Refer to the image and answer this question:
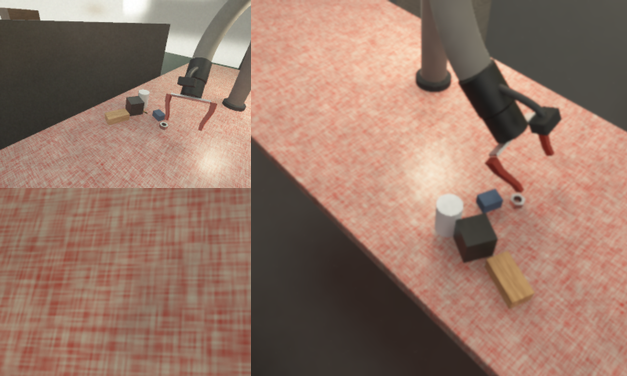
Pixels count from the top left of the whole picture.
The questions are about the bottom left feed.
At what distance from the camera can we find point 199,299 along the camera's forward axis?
0.179 meters

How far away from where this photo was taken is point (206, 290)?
18.0 centimetres

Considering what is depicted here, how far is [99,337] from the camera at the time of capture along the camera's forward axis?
0.185 metres

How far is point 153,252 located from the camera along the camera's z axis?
0.653 feet

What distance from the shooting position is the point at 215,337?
16.8 centimetres

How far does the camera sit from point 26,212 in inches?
9.45

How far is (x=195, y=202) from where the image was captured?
0.206 m

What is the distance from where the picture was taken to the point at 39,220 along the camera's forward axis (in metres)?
0.234

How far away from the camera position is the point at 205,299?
0.583 ft
